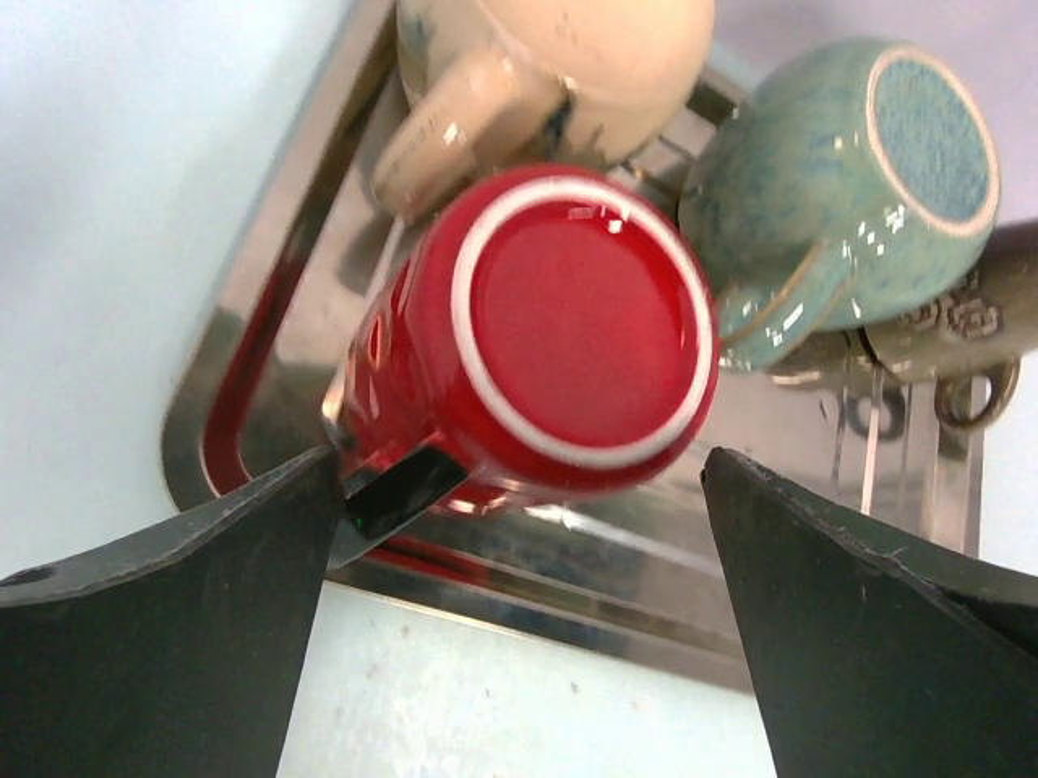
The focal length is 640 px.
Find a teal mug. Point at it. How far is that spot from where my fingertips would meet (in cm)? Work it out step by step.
Where the fingertips would meet: at (521, 465), depth ≈ 14.9 cm
Teal mug: at (837, 203), depth ≈ 20.9 cm
Forward = object depth − fingertip depth = 20.9 − 14.9 = 6.0 cm
Right of the fingertips ≈ 10.5 cm
Down from the fingertips ≈ -8.0 cm
Total distance = √(forward² + right² + down²) = √(6.0² + 10.5² + (-8.0)²) = 14.5 cm
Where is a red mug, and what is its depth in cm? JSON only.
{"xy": [539, 344], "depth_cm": 13.6}
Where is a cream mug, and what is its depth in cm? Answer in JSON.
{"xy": [574, 81], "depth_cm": 17.8}
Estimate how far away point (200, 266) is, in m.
0.20
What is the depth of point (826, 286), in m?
0.21
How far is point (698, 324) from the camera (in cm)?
15.2
